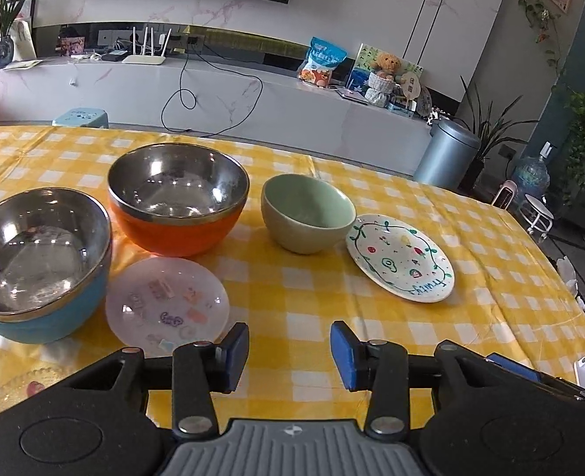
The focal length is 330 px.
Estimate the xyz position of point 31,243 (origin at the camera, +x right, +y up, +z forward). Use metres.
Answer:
(-0.189, -0.001, 0.183)

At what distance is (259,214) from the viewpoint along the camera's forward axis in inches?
13.92

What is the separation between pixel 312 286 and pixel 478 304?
0.209 meters

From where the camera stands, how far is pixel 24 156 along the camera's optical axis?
1.065 feet

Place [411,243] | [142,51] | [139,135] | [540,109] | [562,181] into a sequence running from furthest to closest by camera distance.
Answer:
1. [562,181]
2. [540,109]
3. [142,51]
4. [139,135]
5. [411,243]

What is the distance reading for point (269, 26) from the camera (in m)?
1.319

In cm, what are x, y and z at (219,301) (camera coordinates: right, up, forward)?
(-5.5, -4.8, 23.9)

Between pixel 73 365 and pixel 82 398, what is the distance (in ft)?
0.503

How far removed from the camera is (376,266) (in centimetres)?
33.1

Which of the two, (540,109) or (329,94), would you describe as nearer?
(329,94)

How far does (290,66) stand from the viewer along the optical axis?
1.492m

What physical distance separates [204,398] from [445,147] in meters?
1.567

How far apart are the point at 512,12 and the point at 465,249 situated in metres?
1.912

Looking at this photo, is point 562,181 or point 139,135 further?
point 562,181

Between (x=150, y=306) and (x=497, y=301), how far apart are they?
0.389 meters

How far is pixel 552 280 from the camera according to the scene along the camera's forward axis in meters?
0.451

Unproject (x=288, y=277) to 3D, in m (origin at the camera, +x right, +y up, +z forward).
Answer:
(-0.003, -0.035, 0.292)

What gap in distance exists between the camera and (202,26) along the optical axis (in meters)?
1.277

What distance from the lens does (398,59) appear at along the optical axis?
4.701 ft

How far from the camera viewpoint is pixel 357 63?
1462 mm

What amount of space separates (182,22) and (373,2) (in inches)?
36.04

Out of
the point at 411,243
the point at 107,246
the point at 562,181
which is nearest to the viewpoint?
the point at 107,246

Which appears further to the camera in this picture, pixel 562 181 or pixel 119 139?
pixel 562 181
